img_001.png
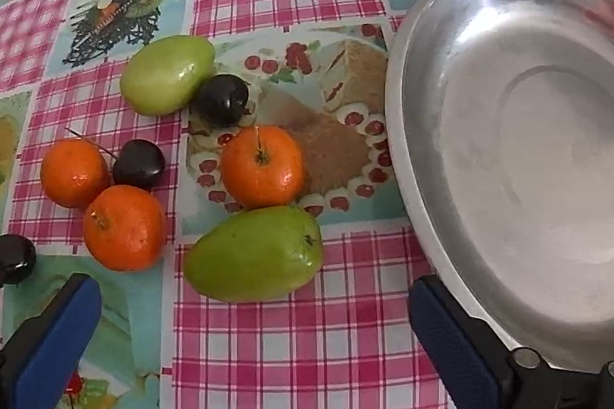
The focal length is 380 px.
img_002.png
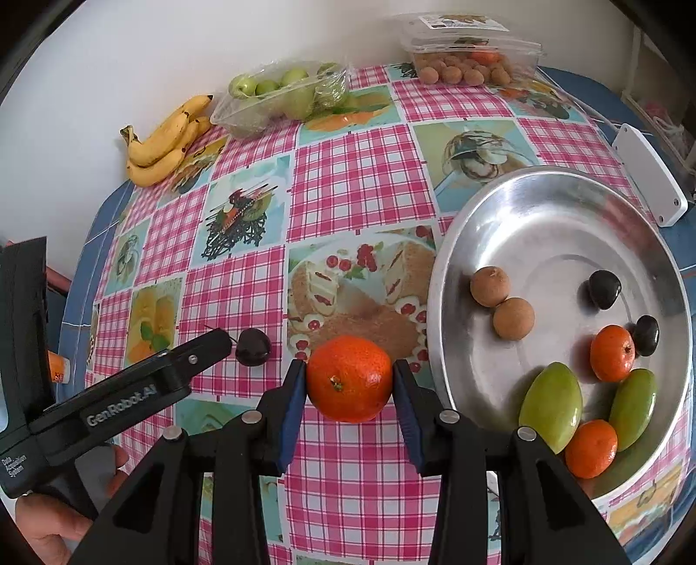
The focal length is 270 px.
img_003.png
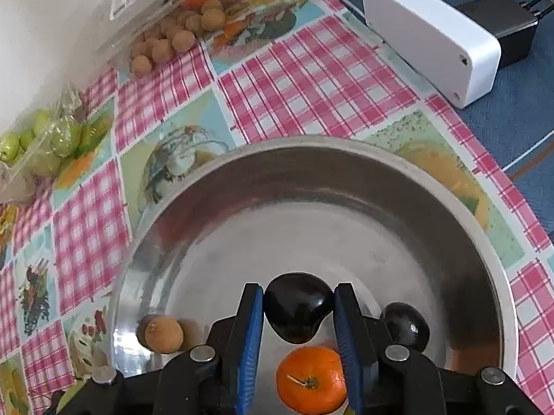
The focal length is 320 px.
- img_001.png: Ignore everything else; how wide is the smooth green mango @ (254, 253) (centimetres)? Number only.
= 3.6
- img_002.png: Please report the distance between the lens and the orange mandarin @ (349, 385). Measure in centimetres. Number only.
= 10.4
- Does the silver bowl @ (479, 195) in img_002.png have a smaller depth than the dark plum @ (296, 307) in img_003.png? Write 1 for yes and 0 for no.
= 0
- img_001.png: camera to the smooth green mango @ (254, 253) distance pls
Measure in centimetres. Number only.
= 14.0
